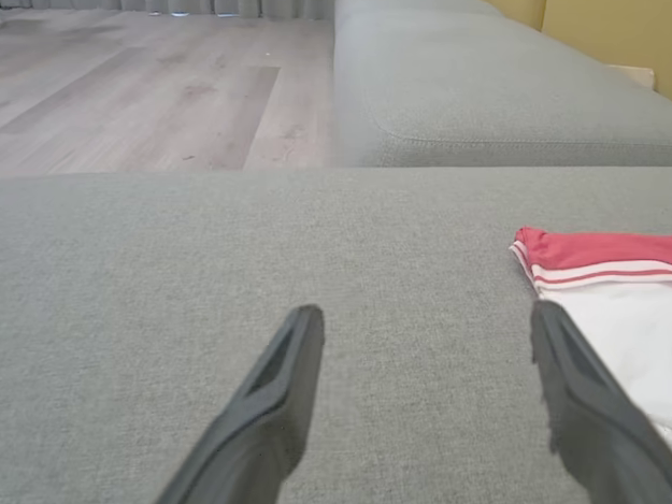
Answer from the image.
Range to point 570,332, in cm? Just the number.
Answer:
8.6
Please compare point 137,416 and point 33,348 and say which is nearer to the camera.
Answer:
point 137,416
hey which is further back, point 414,405 or point 458,57
Answer:
point 458,57
